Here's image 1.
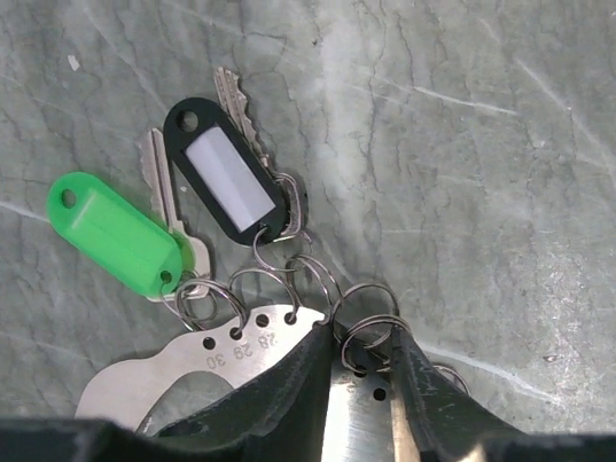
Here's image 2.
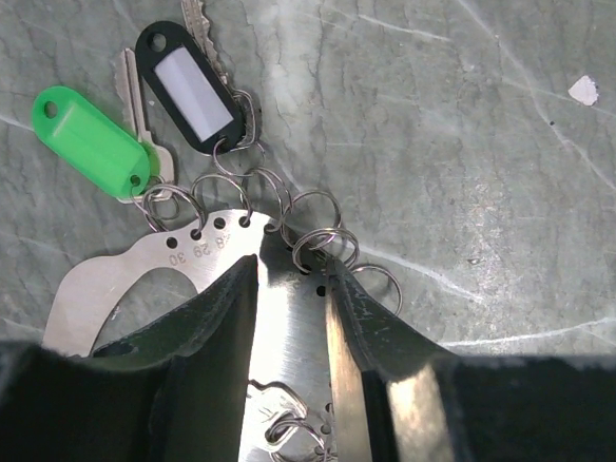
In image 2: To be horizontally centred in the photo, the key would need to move right.
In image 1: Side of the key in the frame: left.
